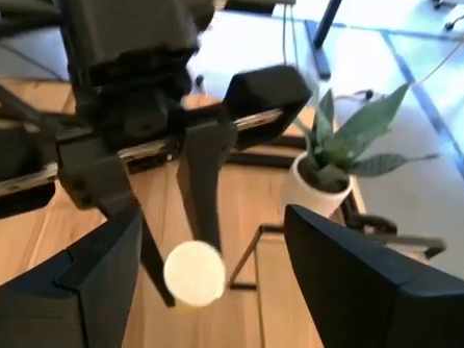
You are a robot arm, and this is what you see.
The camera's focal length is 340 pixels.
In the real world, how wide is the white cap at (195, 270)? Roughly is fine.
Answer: It's about 1 inch across.
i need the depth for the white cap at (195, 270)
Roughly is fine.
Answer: Around 6 inches.
